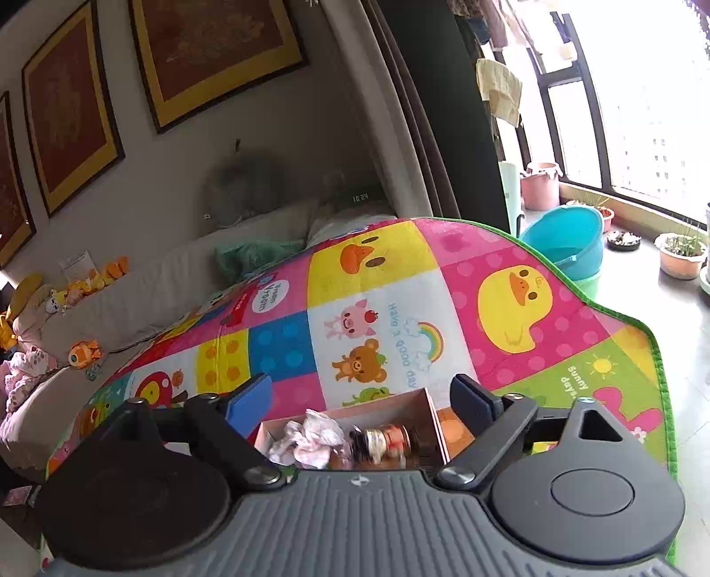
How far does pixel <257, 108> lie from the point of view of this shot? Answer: 1.076 meters
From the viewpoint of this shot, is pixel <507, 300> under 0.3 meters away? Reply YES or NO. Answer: NO
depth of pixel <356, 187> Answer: 1.035 meters
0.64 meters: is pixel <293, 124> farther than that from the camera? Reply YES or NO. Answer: YES
